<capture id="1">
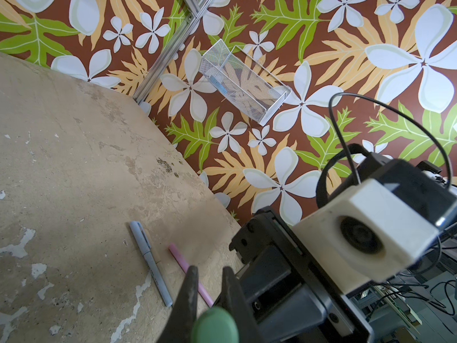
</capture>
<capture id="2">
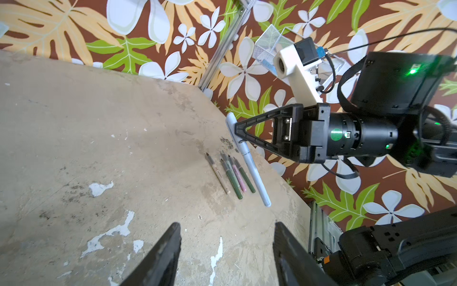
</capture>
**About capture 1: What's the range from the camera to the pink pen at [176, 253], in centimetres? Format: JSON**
{"estimate_cm": 35.4}

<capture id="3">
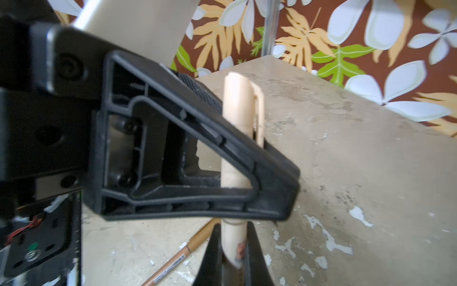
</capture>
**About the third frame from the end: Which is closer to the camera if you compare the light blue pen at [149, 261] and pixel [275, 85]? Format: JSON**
{"estimate": "light blue pen at [149, 261]"}

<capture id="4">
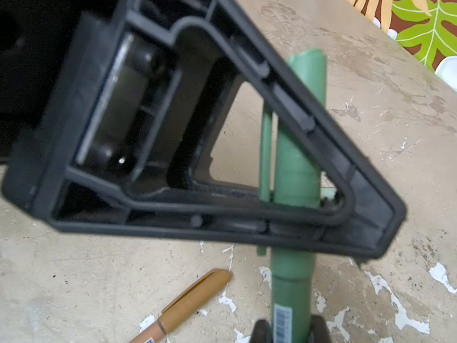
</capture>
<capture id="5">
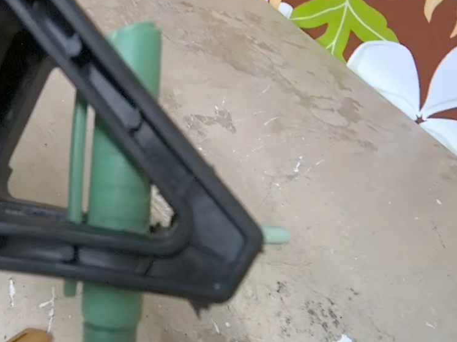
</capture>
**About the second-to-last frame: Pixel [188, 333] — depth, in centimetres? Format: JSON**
{"estimate_cm": 23.1}

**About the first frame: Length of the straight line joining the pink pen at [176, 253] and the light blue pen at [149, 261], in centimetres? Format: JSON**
{"estimate_cm": 6.4}

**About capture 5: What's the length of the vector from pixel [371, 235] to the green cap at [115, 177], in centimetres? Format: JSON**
{"estimate_cm": 37.7}

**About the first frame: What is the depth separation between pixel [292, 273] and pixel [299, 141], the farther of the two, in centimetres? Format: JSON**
{"estimate_cm": 55.2}

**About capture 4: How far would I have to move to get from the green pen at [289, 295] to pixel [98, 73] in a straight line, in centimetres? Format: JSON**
{"estimate_cm": 6.7}

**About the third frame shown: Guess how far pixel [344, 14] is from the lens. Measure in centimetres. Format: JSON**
{"estimate_cm": 46.5}

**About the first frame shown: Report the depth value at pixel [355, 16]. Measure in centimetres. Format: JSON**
{"estimate_cm": 61.3}

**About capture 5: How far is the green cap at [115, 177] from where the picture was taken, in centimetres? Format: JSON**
{"estimate_cm": 7.8}

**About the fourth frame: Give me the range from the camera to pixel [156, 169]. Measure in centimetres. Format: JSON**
{"estimate_cm": 8.1}

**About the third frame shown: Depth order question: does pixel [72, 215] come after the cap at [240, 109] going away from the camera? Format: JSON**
{"estimate": true}

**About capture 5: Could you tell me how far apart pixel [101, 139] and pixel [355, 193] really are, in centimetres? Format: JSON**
{"estimate_cm": 40.1}

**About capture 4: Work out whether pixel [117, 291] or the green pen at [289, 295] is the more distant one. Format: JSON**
{"estimate": "pixel [117, 291]"}

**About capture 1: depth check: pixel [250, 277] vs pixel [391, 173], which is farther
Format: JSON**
{"estimate": "pixel [250, 277]"}

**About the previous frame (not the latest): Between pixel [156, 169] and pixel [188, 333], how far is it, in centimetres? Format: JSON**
{"estimate_cm": 18.7}

